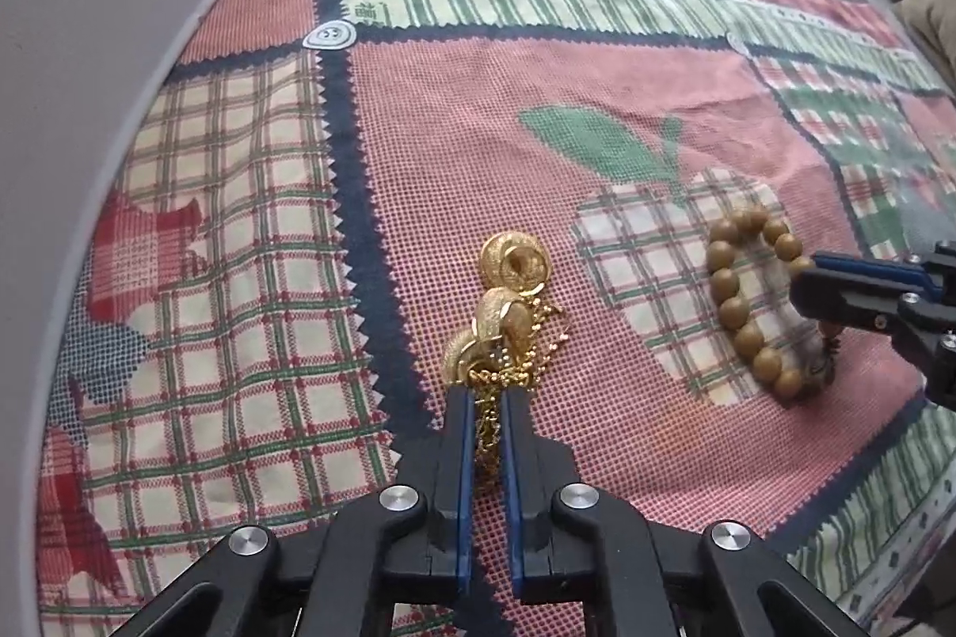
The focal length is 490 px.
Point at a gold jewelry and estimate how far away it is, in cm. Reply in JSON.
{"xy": [497, 354], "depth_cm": 13.2}
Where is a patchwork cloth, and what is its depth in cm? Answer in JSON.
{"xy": [431, 64], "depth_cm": 18.8}
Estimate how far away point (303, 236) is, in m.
0.140
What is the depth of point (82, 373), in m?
0.107
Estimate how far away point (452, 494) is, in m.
0.081
